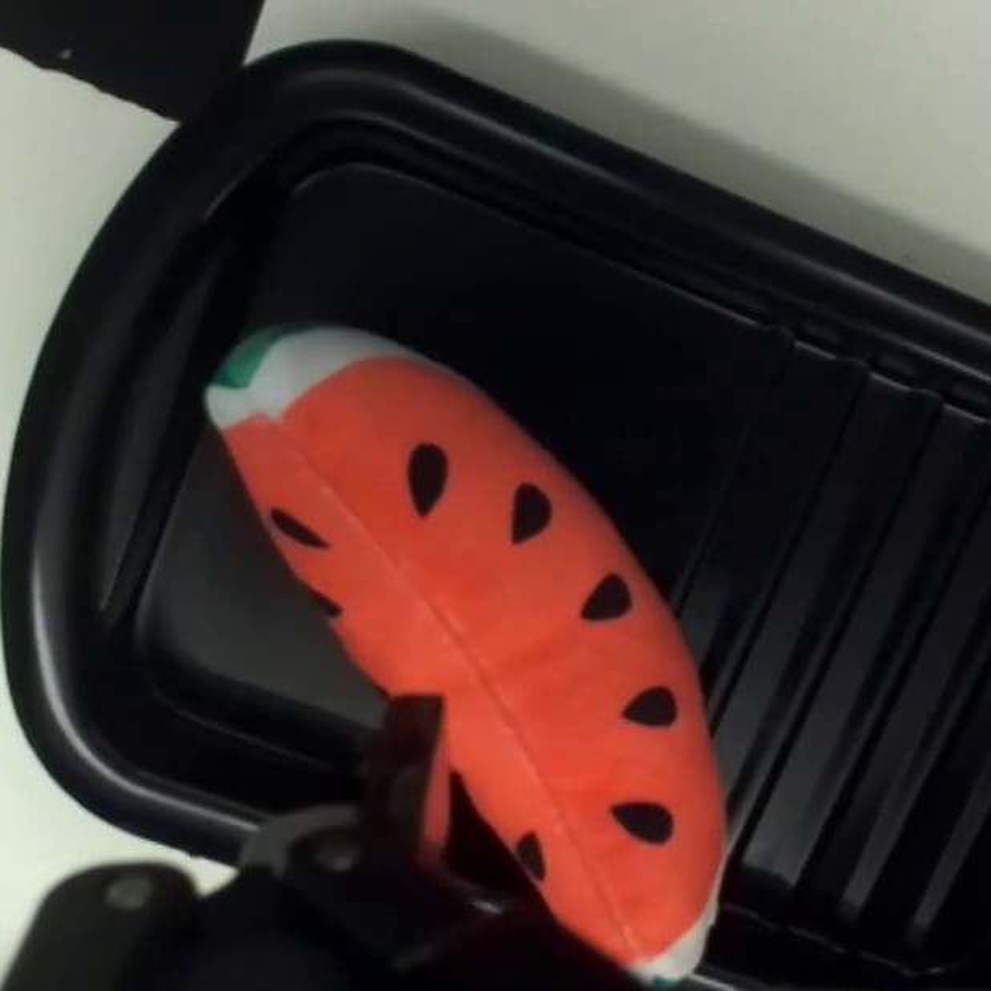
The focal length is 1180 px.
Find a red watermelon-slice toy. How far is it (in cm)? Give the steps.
Position in the image: (463, 611)
Edge pixels: (274, 332), (718, 887)
Span in pixels = sqrt((718 - 274)^2 + (887 - 332)^2) = 711 px
Actual span ≈ 12.5 cm
Depth = focal length * actual span / span in pixels = 1180 * 12.5 / 711 = 20.7 cm
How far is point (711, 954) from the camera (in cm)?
25.1
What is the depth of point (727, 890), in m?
0.267
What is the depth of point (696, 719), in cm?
22.0
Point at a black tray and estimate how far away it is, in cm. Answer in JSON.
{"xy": [912, 564], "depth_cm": 25.5}
